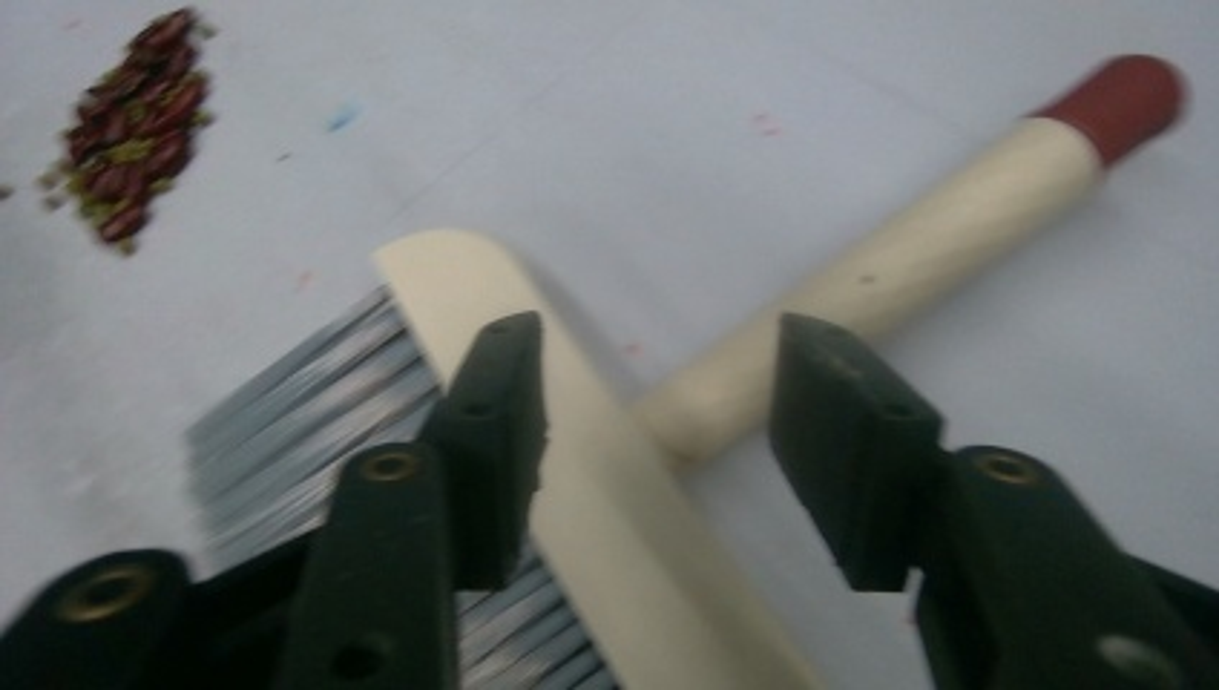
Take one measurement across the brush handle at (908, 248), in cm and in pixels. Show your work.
Actual span ≈ 2.2 cm
Edges: (888, 220), (943, 295)
Span in the image = √((943 - 888)² + (295 - 220)²) = 93 px
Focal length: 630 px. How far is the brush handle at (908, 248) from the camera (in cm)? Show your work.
Distance from the camera = focal length × actual span / span in the image = 630 × 2.2 / 93 = 14.9 cm
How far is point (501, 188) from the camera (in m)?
0.19
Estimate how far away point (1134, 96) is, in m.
0.15
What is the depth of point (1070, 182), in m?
0.15
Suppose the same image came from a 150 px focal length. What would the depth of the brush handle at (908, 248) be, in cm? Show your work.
Distance from the camera = focal length × actual span / span in the image = 150 × 2.2 / 93 = 3.5 cm
